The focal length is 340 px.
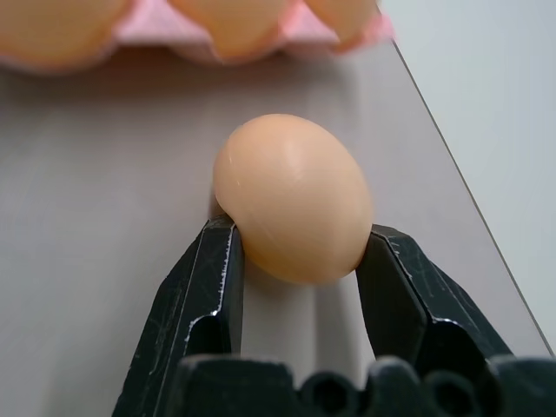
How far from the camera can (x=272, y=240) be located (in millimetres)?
83

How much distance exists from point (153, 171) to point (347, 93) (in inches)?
3.96

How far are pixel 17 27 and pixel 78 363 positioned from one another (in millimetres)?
70

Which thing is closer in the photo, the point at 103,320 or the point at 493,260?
the point at 103,320

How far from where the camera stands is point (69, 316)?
0.255 ft

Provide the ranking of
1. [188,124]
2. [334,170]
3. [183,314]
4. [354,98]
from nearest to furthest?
[183,314] → [334,170] → [188,124] → [354,98]

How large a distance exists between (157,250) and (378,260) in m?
0.056

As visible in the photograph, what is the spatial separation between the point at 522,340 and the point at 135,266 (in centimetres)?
17.7

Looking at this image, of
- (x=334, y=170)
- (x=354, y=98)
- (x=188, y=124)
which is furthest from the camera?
(x=354, y=98)

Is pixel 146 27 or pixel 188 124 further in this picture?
pixel 188 124

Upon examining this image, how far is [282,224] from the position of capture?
8.1 centimetres

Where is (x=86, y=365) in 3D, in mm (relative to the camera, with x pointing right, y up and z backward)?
(-42, -35, -76)

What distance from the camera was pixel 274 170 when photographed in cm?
8.3

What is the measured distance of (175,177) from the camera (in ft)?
0.325

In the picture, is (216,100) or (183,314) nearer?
(183,314)

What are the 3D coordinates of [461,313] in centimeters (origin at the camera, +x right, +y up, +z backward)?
(3.5, -1.9, -6.2)

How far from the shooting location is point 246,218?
85 millimetres

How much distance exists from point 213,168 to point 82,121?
3.8 centimetres

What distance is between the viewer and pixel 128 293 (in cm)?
8.4

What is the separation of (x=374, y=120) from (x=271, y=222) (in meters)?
0.103

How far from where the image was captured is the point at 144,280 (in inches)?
3.40

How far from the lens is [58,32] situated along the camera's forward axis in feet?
0.219

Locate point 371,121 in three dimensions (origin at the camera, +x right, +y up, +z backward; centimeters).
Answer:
(4.6, 4.0, -16.0)
